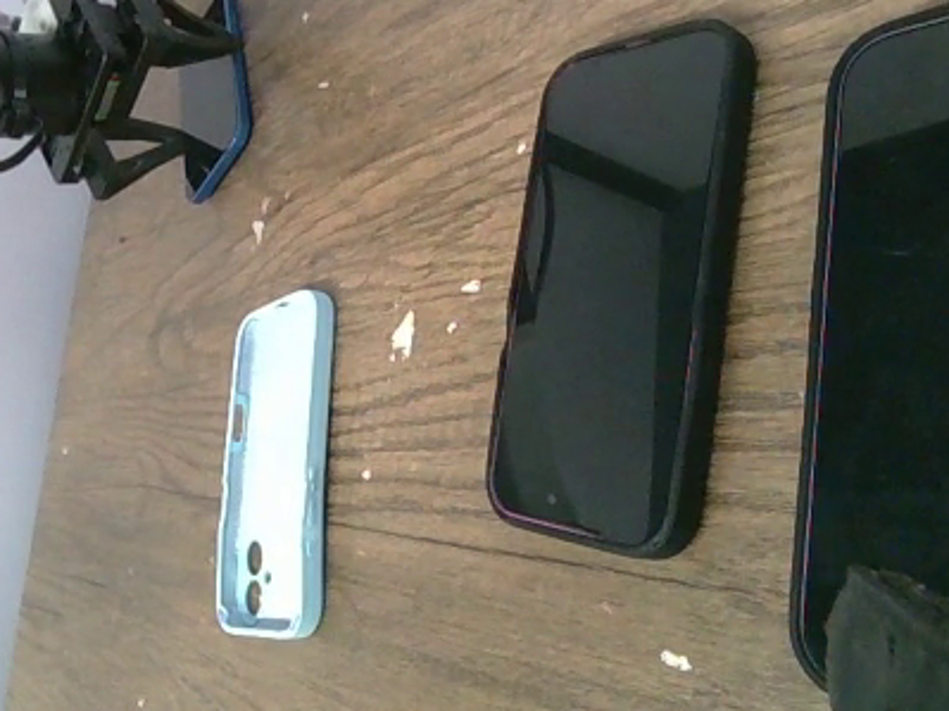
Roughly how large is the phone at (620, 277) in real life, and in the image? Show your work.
Physical size ≈ 14.9 cm
Edge pixels: (588, 543), (650, 35)
Apparent size = sqrt((650 - 588)^2 + (543 - 35)^2) = 512 px
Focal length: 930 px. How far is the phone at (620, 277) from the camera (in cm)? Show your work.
Depth = focal length * physical size / apparent size = 930 * 14.9 / 512 = 27.1 cm
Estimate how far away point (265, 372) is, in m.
0.46
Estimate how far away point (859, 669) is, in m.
0.09
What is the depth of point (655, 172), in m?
0.26
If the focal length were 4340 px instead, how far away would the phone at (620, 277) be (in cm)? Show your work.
Depth = focal length * physical size / apparent size = 4340 * 14.9 / 512 = 126.3 cm
